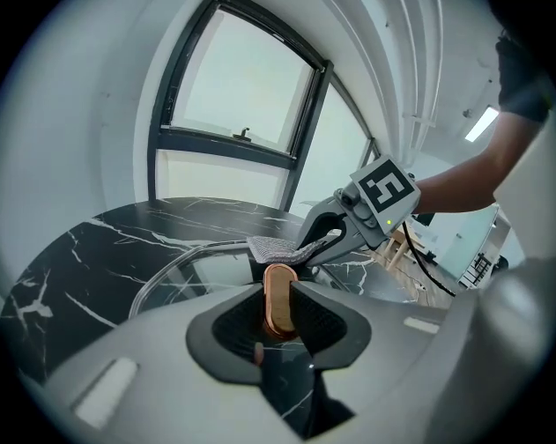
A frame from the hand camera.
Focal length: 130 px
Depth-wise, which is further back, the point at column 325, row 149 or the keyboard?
No keyboard visible

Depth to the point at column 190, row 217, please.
28.6cm

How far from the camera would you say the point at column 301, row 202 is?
135.9cm

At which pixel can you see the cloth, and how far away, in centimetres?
column 275, row 250, 19.2cm

